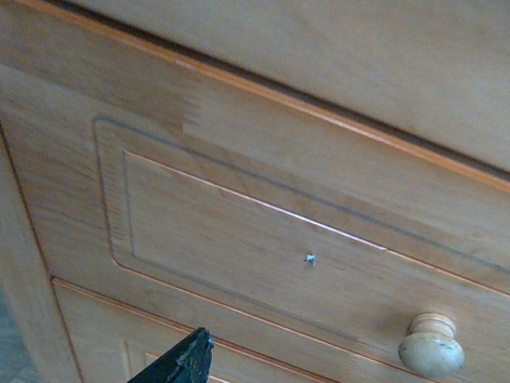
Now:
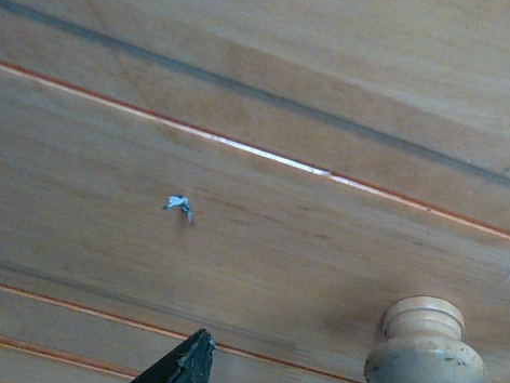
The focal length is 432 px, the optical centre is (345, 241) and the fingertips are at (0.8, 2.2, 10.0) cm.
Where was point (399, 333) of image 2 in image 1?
[418, 331]
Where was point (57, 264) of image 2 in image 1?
[231, 283]
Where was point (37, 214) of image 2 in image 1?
[231, 257]
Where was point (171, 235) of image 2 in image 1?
[300, 272]
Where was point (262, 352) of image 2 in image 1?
[336, 342]
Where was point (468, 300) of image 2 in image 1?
[457, 316]
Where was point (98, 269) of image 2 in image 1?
[253, 287]
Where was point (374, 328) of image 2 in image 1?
[405, 330]
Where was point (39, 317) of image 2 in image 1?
[206, 312]
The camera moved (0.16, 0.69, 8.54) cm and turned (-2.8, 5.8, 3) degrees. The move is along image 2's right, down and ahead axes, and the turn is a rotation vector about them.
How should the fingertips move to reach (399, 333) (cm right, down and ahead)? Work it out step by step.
Same point in image 1: (418, 331)
Lens distortion: small
Without the rotation = (418, 331) rotated by (2.8, -5.8, -3) degrees = (377, 305)
Parallax in y = 305 - 333 = -28 px
Pixels from centre = 305 - 241 = 64 px
Depth = (focal length * move down - pixels from centre * move ahead) / parallax = (432 * 0.69 - 64 * 8.54) / (-28) = (298.08 - 546.56) / (-28) = -248.48 / (-28) = 8.9 cm
Right of the camera = (x - centre x) * depth / focal length = (399 - 345) * 8.9 / 432 = 1.1 cm
Down from the camera = (y - centre y) * depth / focal length = (333 - 241) * 8.9 / 432 = 1.9 cm
From the fingertips = (right, down, depth) - fingertips = (1.1, 1.9, 8.9) - (0.8, 2.2, 10.0) = (0.3, -0.3, -1.1) cm
Between the fingers? yes
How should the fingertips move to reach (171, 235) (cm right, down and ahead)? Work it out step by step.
Same point in image 1: (300, 272)
Lens distortion: small
Without the rotation = (300, 272) rotated by (2.8, -5.8, -3) degrees = (257, 255)
Parallax in x = 257 - 171 = 86 px
Pixels from centre = 257 - 345 = -88 px
Depth = (focal length * move right - pixels from centre * move ahead) / parallax = (432 * 0.16 - (-88) * 8.54) / 86 = (69.12 - (-751.52)) / 86 = 820.64 / 86 = 9.5 cm
Right of the camera = (x - centre x) * depth / focal length = (171 - 345) * 9.5 / 432 = -3.8 cm
Down from the camera = (y - centre y) * depth / focal length = (235 - 241) * 9.5 / 432 = -0.1 cm
From the fingertips = (right, down, depth) - fingertips = (-3.8, -0.1, 9.5) - (0.8, 2.2, 10.0) = (-4.6, -2.3, -0.5) cm
Between the fingers? no
